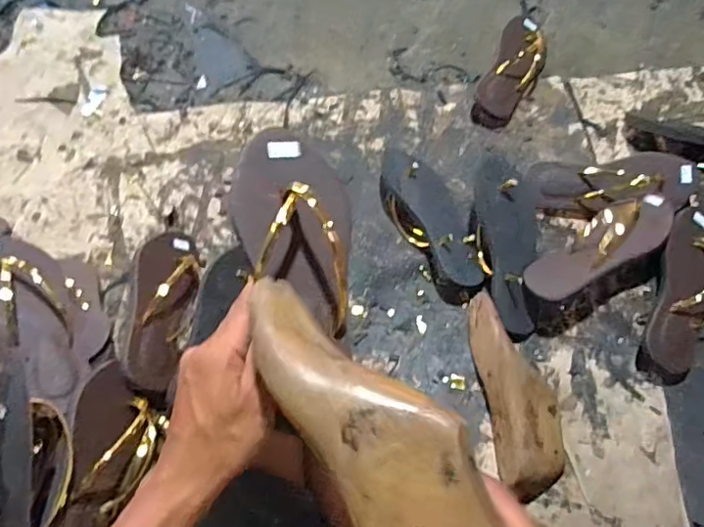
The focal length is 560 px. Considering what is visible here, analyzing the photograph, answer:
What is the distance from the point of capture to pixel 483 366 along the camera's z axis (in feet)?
2.244

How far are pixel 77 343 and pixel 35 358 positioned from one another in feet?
0.153

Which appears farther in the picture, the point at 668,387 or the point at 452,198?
the point at 452,198

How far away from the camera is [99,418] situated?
636mm

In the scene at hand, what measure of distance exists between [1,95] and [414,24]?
0.735 m

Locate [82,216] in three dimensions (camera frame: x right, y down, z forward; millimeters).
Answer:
(-404, -74, 891)

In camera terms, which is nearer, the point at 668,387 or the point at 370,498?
the point at 370,498

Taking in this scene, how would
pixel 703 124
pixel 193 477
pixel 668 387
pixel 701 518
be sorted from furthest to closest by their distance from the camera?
pixel 703 124, pixel 668 387, pixel 701 518, pixel 193 477

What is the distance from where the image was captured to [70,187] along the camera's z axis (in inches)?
35.82

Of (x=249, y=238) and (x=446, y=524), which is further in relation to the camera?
(x=249, y=238)

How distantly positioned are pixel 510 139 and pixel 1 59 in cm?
91.9

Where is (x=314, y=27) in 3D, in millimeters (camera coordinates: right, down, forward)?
(-66, -437, 1021)

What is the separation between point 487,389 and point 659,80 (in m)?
0.614

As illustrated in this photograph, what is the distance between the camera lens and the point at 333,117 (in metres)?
0.919

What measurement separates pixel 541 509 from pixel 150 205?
2.257 feet

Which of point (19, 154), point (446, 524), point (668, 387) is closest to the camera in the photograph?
point (446, 524)

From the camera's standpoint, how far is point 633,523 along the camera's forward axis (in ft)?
2.044

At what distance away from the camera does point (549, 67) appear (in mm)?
917

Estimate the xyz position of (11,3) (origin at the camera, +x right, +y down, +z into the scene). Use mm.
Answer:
(-649, -504, 1119)

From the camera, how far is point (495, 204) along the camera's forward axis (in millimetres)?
745

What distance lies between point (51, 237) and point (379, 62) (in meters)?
0.591

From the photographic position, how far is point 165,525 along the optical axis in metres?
0.359

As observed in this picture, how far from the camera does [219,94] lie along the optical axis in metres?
0.971
